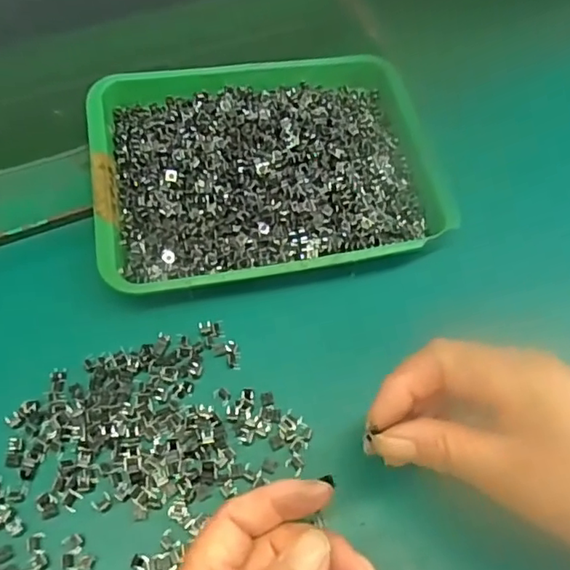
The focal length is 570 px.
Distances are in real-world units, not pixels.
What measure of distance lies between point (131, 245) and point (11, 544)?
0.166m

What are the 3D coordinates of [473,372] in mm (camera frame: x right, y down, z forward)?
(74, 34, 225)

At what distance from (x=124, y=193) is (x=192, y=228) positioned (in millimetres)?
53

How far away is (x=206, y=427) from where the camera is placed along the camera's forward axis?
0.293 metres

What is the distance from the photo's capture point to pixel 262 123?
0.378 metres

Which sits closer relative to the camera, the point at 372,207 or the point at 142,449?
the point at 142,449

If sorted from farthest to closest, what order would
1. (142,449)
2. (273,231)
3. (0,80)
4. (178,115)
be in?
(0,80), (178,115), (273,231), (142,449)

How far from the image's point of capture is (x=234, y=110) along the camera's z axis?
381 mm

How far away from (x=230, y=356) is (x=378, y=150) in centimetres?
17.1

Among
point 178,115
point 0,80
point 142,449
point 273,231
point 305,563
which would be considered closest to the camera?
point 305,563

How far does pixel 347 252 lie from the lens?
33.7cm

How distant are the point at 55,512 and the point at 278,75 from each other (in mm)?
313

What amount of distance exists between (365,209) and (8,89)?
45.8 centimetres

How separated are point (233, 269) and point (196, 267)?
22 mm

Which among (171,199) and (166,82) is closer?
(171,199)

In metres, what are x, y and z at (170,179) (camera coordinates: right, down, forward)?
(-0.070, -0.064, 0.350)

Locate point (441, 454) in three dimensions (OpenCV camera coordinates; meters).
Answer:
(0.063, 0.068, 0.232)

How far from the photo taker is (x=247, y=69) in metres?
0.405

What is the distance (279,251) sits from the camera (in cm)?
33.7

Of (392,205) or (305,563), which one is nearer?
(305,563)

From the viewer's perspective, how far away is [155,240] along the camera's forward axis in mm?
340

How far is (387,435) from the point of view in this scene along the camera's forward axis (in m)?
0.241

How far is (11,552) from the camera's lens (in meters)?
0.261
